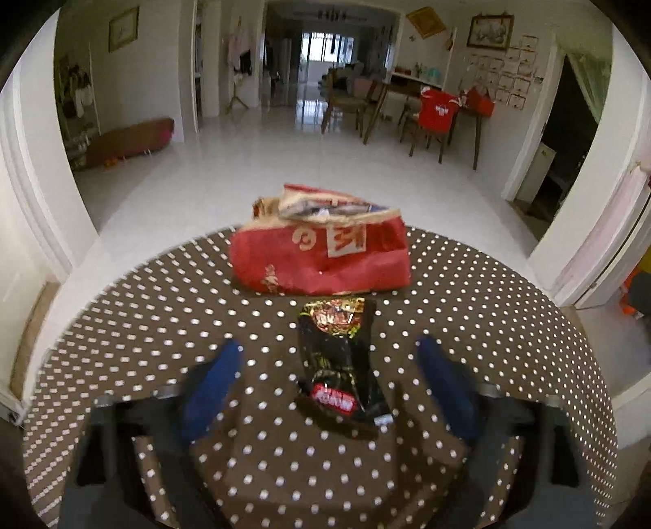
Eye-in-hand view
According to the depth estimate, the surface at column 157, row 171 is 1.72 metres from the camera.
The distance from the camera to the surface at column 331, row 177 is 1.77 metres.
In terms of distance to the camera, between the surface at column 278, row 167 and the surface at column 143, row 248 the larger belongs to the surface at column 278, row 167.
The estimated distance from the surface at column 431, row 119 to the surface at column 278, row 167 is 1.59 metres.
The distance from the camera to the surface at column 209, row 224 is 1.29 metres.
